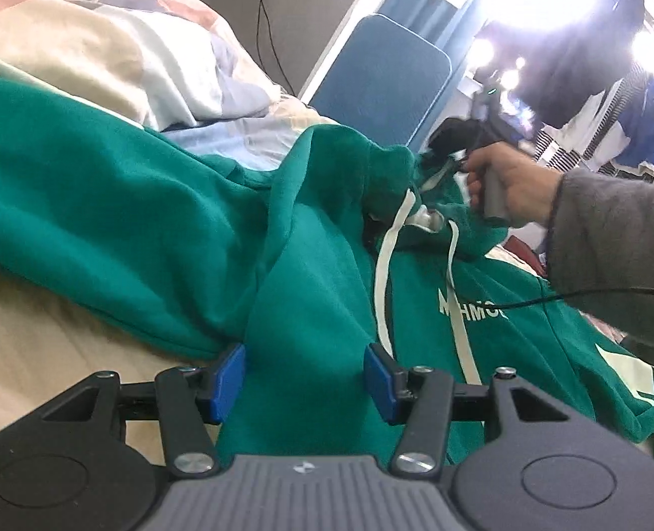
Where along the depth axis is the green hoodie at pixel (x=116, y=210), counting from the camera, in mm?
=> Approximately 161 mm.
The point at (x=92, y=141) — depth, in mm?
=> The camera is 148 mm from the point at (x=92, y=141).
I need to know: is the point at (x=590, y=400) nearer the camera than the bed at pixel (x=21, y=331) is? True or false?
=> false
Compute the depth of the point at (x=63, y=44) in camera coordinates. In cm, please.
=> That's 18.1 cm.
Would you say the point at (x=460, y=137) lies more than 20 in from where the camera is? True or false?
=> false
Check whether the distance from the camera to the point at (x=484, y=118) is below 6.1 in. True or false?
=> false
